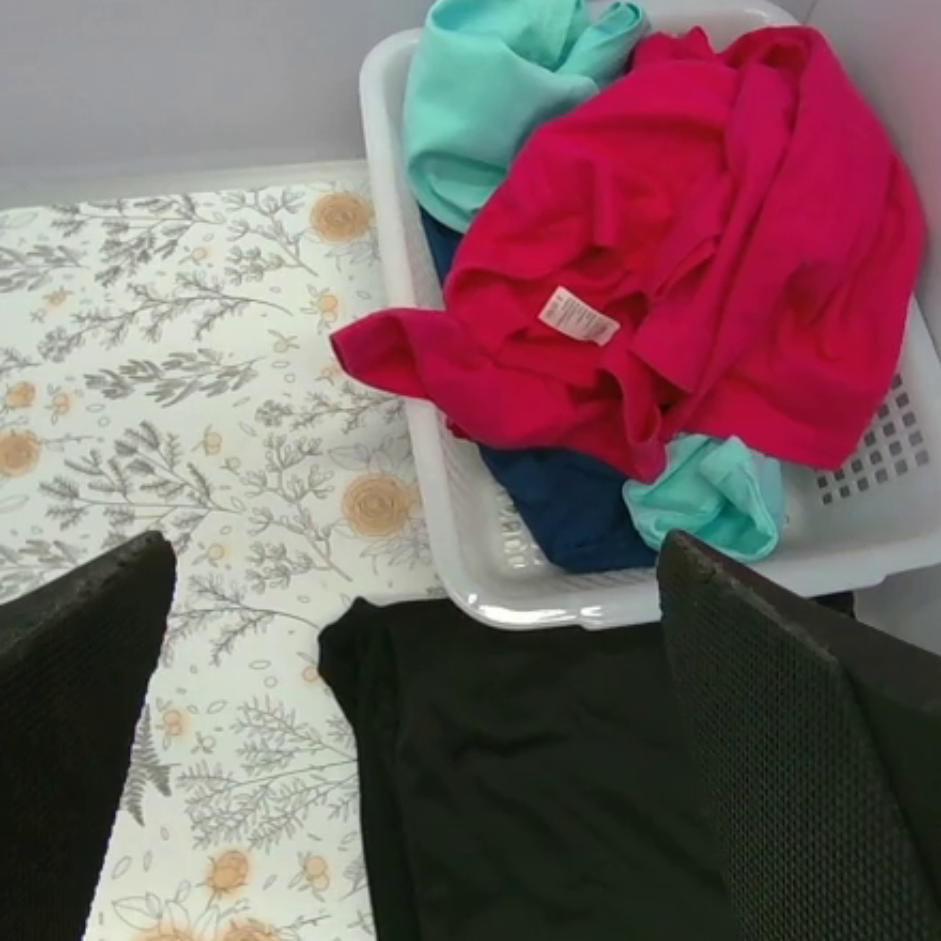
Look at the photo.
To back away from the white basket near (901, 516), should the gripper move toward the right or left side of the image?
Left

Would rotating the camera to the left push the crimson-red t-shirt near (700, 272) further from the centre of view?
Yes

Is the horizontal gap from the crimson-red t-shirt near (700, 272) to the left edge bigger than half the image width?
Yes

